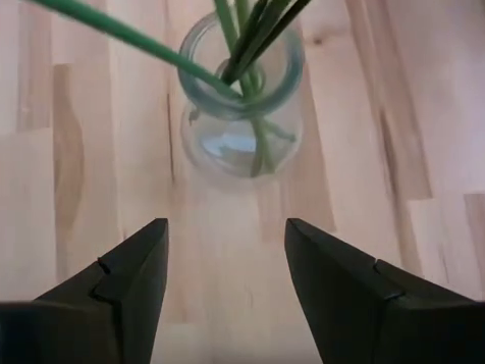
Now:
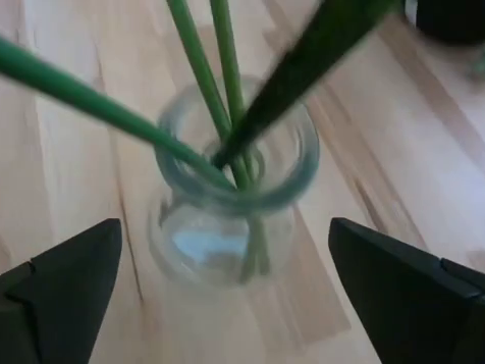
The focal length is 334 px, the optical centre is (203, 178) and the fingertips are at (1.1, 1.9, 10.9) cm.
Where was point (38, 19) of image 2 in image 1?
out of view
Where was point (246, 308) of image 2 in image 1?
[251, 196]
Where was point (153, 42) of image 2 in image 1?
out of view
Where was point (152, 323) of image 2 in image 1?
[179, 199]
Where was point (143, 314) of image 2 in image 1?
[173, 190]
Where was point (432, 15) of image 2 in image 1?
out of view
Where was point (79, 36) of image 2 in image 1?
out of view
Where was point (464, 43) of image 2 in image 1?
out of view
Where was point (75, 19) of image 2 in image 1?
out of view
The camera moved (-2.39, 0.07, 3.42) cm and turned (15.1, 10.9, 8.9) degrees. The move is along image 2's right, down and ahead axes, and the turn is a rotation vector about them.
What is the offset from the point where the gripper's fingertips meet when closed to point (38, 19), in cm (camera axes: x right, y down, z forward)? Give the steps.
In image 1: out of view, so can't triangulate
Depth ≈ 25.1 cm
Right of the camera ≈ -12.6 cm
Down from the camera ≈ -12.1 cm
From the fingertips = (right, down, depth) − fingertips = (-12.6, -12.1, 25.1) − (1.1, 1.9, 10.9) = (-13.7, -14.0, 14.2) cm
If I closed now, would that point be between the fingertips? no
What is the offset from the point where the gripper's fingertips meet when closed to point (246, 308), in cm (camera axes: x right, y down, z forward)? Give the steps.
In image 1: (251, 196)
Lens distortion: small
Corrected for the turn = (251, 196) rotated by (-15.1, -10.9, -8.9) degrees = (197, 284)
Parallax in x = 197 − 246 = -49 px
Pixels from centre = 197 − 203 = -6 px
Depth = (focal length × move right − pixels from centre × move ahead) / parallax = (334 × (-2.39) − (-6) × 3.42) / (-49) = (-798.26 − (-20.52)) / (-49) = -777.74 / (-49) = 15.9 cm
Right of the camera = (x − centre x) × depth / focal length = (246 − 203) × 15.9 / 334 = 2.0 cm
Down from the camera = (y − centre y) × depth / focal length = (308 − 178) × 15.9 / 334 = 6.2 cm
From the fingertips = (right, down, depth) − fingertips = (2.0, 6.2, 15.9) − (1.1, 1.9, 10.9) = (0.9, 4.3, 5.0) cm
If I closed now, would that point be between the fingertips? no
